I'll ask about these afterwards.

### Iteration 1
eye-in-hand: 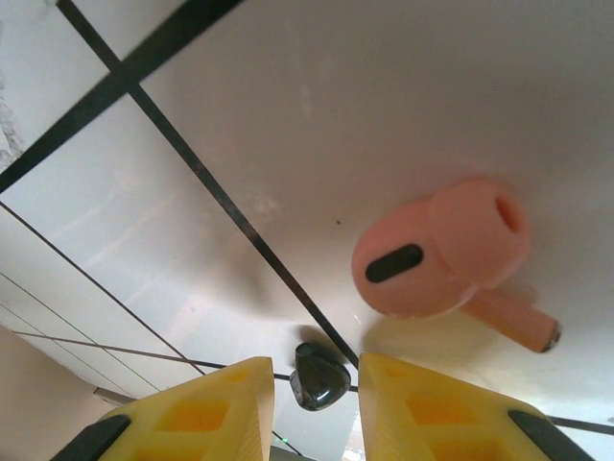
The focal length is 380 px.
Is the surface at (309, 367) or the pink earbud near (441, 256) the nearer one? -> The pink earbud near (441, 256).

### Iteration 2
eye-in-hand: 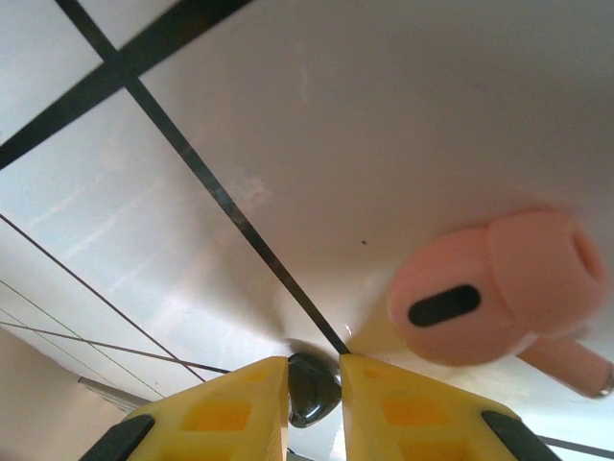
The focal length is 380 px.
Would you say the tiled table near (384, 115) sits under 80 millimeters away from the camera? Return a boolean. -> True

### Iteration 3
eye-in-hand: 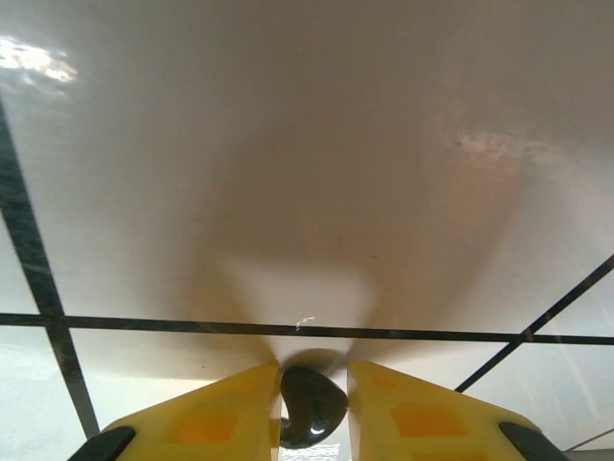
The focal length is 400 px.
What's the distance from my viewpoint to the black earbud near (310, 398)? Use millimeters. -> 89 millimeters.
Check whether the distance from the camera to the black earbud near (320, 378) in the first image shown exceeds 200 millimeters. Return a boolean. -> False
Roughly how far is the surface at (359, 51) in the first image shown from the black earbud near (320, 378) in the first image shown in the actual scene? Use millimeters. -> 78 millimeters.
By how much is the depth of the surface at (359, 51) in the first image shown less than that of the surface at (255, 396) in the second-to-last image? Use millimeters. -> 27 millimeters.
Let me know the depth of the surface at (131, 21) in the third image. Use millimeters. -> 37 millimeters.
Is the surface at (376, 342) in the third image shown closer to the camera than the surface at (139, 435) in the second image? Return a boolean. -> False
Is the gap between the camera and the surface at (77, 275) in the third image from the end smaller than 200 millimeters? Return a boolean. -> True
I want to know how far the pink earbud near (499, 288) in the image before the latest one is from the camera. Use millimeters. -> 39 millimeters.
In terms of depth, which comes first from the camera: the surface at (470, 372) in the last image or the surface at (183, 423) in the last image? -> The surface at (183, 423) in the last image.
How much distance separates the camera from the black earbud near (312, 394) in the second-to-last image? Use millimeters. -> 93 millimeters.
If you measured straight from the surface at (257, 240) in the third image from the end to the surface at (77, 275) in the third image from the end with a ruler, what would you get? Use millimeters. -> 107 millimeters.
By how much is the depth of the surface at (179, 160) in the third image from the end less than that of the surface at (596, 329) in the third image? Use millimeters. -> 26 millimeters.
